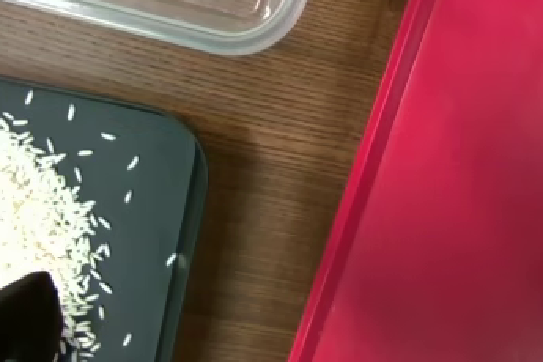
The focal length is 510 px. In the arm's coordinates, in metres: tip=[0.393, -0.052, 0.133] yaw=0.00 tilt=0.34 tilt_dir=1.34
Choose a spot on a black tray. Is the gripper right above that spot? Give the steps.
Black tray: at (155, 222)
Where the gripper would land: (284, 152)
Offset right in the image ~ -0.059 m
Offset up in the image ~ -0.032 m
Image right, in the arm's axes = (cos(yaw), sin(yaw)) = (cos(0.00), sin(0.00)) = (1.000, 0.000)
Image up, in the arm's axes = (-sin(yaw), cos(yaw)) = (0.000, 1.000)
Move = offset right * image right + offset up * image up = -0.059 * (1.000, 0.000) + (-0.032) * (0.000, 1.000) = (-0.059, -0.032) m
New position = tip + move = (0.393, -0.052) + (-0.059, -0.032) = (0.334, -0.084) m
Distance to move = sqrt((-0.059)**2 + (-0.032)**2) = 0.067 m
Lined up (within 0.02 m)? 0.067 >= 0.02, so no
